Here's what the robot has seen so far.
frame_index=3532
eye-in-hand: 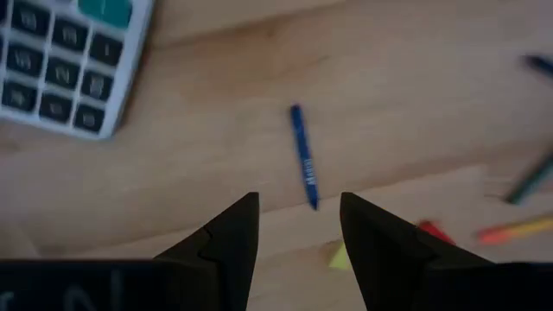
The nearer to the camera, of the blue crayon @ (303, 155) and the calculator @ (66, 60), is the calculator.
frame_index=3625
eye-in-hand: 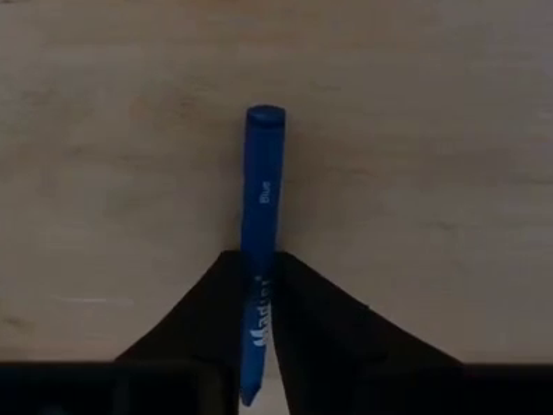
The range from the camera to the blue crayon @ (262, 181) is 91 millimetres.
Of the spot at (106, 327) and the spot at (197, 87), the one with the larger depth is the spot at (106, 327).
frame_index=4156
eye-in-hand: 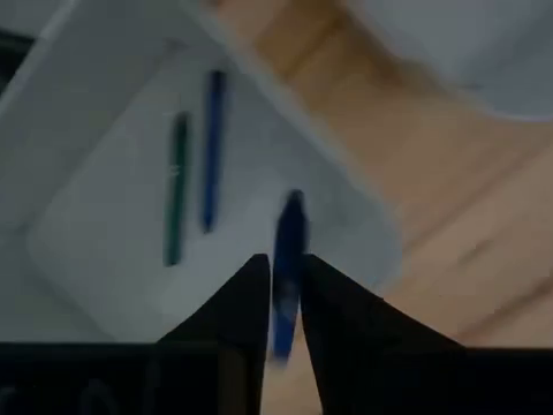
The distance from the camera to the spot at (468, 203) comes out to 200 millimetres.
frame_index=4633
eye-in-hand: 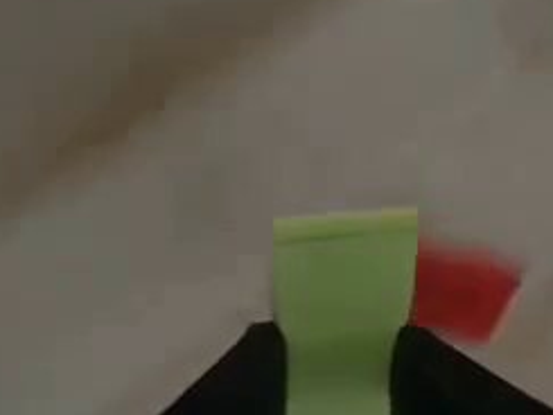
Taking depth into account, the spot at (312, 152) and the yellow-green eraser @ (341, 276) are 55 millimetres apart.
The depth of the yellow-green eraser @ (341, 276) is 99 millimetres.
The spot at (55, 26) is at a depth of 125 millimetres.
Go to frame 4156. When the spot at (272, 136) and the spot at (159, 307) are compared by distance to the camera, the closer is the spot at (272, 136).
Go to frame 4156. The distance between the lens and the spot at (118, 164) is 208 millimetres.
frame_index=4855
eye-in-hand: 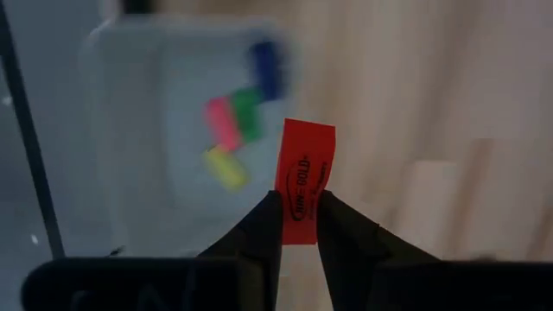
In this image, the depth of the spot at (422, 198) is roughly 277 millimetres.
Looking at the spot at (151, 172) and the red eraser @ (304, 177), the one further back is the spot at (151, 172).
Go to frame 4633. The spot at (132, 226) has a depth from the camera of 145 millimetres.
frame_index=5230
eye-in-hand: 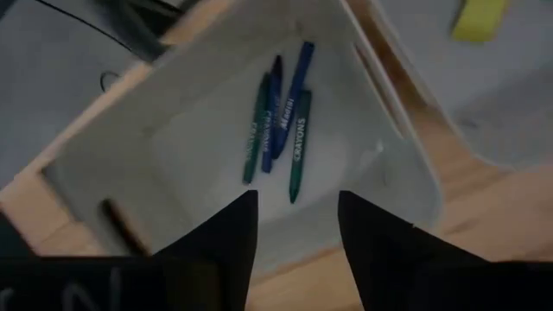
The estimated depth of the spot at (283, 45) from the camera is 192 millimetres.
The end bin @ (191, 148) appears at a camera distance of 226 millimetres.
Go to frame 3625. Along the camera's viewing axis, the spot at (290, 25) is 82 millimetres out.
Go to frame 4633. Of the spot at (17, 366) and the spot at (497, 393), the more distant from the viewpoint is the spot at (17, 366).
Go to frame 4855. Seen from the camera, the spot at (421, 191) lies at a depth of 275 millimetres.
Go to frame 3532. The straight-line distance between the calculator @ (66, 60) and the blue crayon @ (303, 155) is 158 millimetres.
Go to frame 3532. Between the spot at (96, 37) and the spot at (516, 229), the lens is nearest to the spot at (96, 37).
